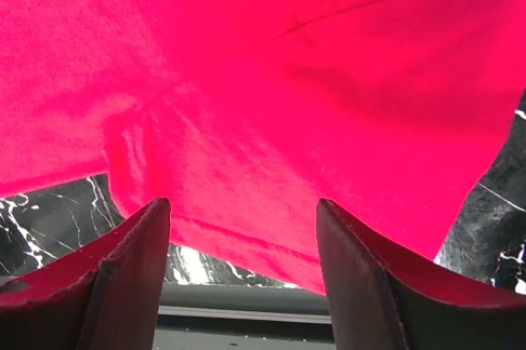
<question>Sideways, where's the red cloth at pixel (253, 55) compared to the fingertips? (Unit: mm)</question>
<answer>right: 5</answer>
